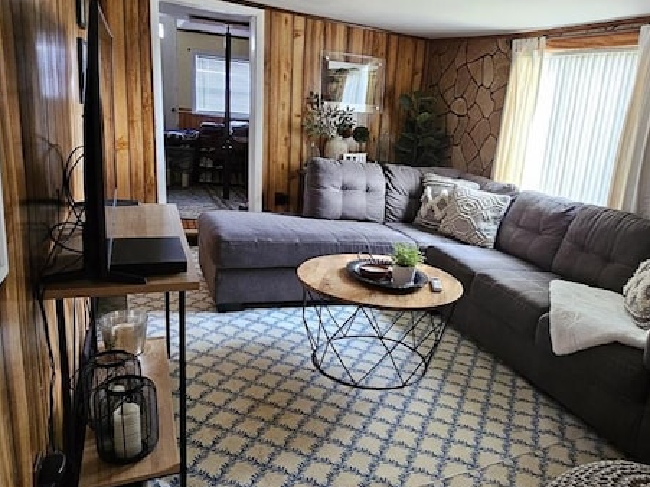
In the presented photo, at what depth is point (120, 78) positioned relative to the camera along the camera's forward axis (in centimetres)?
371

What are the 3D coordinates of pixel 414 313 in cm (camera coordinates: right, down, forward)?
(61, 48, 337)

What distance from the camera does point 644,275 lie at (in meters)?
2.53

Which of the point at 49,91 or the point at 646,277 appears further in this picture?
the point at 646,277

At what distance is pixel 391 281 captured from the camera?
245 cm

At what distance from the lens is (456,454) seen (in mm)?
2071

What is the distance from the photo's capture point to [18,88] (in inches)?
42.8

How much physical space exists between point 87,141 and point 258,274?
2.10 meters

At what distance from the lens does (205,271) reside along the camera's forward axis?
3470 millimetres

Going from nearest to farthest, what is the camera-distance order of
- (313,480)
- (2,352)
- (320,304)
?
(2,352) < (313,480) < (320,304)

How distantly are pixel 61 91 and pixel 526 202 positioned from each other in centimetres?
311

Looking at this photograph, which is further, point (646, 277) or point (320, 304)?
point (320, 304)

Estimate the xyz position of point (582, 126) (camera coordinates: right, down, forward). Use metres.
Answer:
(1.95, -0.90, 3.79)

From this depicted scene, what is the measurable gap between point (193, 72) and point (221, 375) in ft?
21.7

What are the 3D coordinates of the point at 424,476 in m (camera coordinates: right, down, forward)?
(0.38, 0.91, 1.93)

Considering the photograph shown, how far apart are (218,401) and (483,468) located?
1.17 meters

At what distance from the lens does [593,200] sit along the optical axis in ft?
12.3

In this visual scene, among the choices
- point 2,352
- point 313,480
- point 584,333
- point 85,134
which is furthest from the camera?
point 584,333

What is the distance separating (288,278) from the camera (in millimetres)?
3286

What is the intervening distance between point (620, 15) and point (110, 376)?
12.2 ft

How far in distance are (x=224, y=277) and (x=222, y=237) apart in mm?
273

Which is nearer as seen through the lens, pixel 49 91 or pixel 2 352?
pixel 2 352

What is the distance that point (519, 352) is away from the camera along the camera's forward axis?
8.84ft
